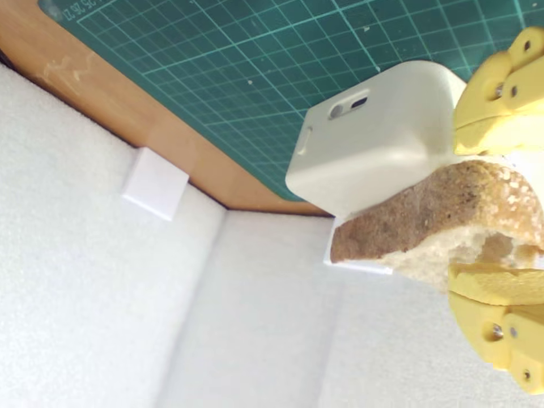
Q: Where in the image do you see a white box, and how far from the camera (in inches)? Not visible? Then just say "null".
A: (370, 147), 9.1 inches
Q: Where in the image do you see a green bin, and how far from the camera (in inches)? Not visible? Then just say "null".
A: null
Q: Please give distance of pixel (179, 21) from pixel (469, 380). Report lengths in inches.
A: 13.5 inches
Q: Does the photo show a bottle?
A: no
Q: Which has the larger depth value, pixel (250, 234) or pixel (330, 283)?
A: pixel (250, 234)
